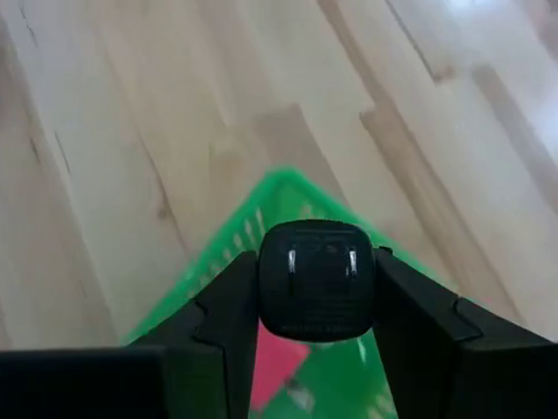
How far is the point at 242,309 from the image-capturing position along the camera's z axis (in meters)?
0.075

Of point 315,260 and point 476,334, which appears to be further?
point 315,260

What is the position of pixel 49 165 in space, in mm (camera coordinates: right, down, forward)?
(-120, -23, 198)

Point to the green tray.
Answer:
(287, 191)

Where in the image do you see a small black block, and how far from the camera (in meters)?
(315, 279), 0.089 meters

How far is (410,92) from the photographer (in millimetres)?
229

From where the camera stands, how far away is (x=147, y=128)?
0.208 m

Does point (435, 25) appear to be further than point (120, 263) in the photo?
Yes

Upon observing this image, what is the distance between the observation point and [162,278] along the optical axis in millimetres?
190

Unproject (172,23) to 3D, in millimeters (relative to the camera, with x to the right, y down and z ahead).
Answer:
(-64, -111, 225)

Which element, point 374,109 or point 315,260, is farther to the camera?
point 374,109

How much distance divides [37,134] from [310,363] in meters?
0.185

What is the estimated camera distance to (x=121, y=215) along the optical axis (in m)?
0.196

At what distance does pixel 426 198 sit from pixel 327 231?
138mm

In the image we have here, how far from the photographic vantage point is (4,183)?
0.636ft

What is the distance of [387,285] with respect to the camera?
8.5 centimetres

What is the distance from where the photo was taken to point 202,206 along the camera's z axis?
0.201 meters

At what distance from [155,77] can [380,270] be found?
0.181 meters

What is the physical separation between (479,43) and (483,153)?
7.8 centimetres
